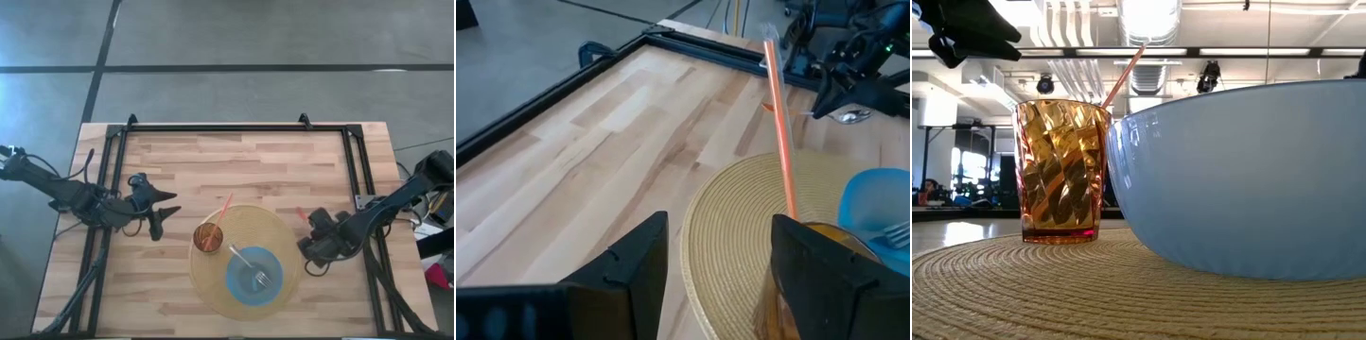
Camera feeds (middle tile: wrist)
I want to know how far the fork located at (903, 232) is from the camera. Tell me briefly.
Close to 37.5 centimetres.

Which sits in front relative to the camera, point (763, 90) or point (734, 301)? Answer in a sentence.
Point (734, 301) is nearer.

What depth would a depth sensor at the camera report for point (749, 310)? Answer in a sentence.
It's roughly 30.4 centimetres from the lens.

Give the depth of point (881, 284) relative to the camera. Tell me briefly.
5.8 centimetres, roughly.

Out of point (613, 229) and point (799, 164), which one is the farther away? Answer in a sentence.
It's point (799, 164).

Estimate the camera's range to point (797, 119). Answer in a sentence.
It's 55.8 centimetres away.

